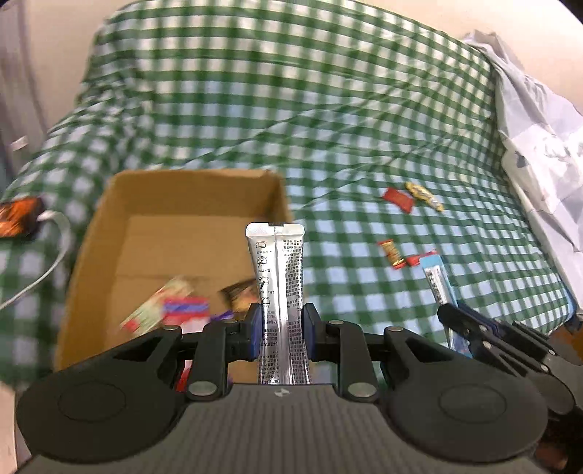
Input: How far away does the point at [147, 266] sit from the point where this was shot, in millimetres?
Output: 390
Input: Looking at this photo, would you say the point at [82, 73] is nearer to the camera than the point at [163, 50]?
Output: No
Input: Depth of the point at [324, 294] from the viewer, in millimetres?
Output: 437
